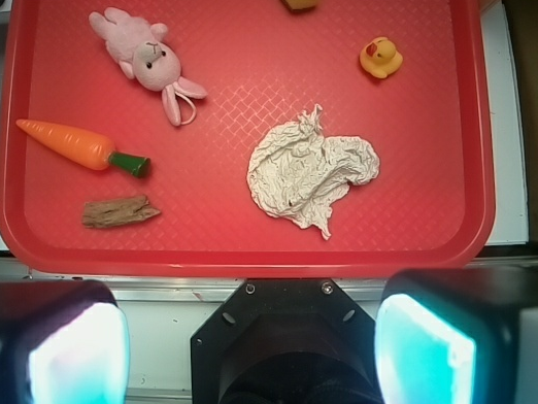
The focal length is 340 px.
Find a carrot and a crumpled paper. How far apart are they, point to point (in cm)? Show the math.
Carrot: at (79, 145), depth ≈ 27.6 cm
Crumpled paper: at (307, 172), depth ≈ 27.2 cm
Offset in the image plane ≈ 18.7 cm
Depth offset = 27.6 - 27.2 = 0.4 cm
Straight-line distance = √(offset in the image plane² + depth offset²) = √(18.7² + 0.4²) = 18.7 cm
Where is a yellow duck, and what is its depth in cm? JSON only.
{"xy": [381, 58], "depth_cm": 27.2}
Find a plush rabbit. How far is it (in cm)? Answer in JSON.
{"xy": [144, 58], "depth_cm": 26.6}
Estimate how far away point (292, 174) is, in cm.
27.5
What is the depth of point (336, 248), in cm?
28.0
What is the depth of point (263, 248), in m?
0.28
